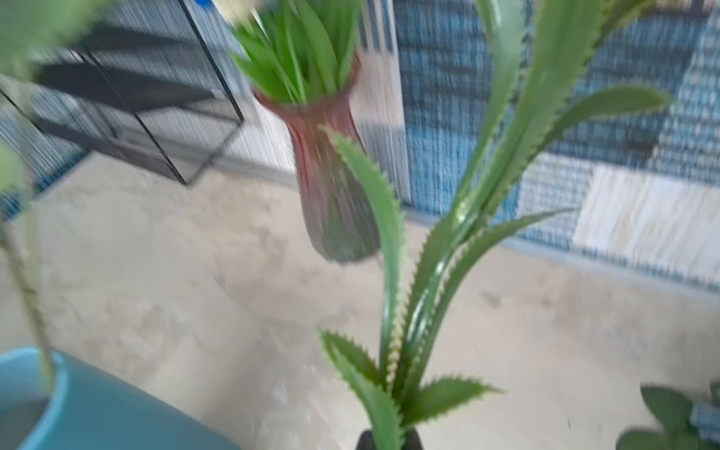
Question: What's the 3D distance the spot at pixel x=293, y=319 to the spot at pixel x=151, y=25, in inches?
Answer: 16.8 in.

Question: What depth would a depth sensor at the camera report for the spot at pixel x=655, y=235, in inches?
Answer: 15.9 in.

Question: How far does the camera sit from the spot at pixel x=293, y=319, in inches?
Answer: 18.4 in.

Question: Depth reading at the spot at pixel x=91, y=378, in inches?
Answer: 9.1 in.

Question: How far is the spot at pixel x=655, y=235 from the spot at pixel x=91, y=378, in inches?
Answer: 19.4 in.

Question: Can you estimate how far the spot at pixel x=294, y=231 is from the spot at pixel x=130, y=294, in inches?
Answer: 8.5 in.

